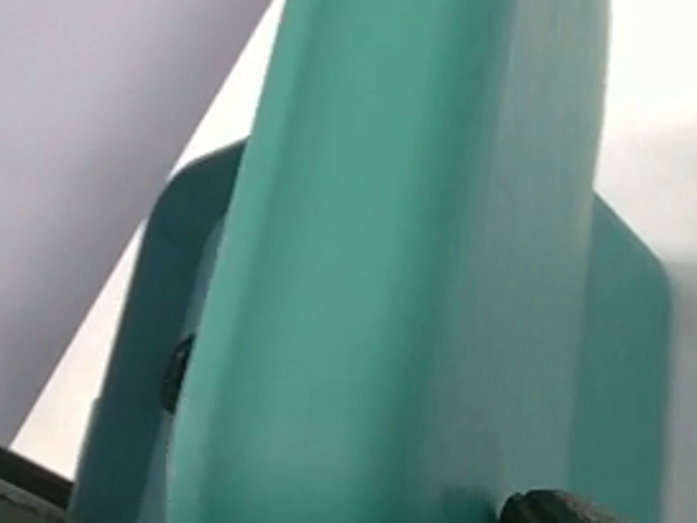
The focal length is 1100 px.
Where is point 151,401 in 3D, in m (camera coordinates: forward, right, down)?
(0.395, -0.072, 0.051)

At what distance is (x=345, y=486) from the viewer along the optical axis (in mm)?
113

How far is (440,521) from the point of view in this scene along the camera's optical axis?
11.9 centimetres

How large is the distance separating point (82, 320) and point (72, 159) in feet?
0.363

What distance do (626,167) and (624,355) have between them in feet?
0.369

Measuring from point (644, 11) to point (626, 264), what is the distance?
15.3 cm

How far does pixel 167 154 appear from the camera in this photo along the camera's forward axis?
0.754m

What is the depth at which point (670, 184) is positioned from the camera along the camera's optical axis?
0.439m

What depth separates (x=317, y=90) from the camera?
0.135 m

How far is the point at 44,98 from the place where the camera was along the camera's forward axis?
69.3cm

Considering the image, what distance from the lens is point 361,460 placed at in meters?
0.114

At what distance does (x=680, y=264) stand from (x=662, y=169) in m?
0.045

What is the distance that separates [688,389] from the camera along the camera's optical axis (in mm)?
391

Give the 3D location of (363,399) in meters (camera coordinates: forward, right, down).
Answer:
(0.117, 0.001, 0.015)

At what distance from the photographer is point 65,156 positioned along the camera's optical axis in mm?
711

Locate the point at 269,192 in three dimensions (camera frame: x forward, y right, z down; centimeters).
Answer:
(13.1, -1.0, -0.8)
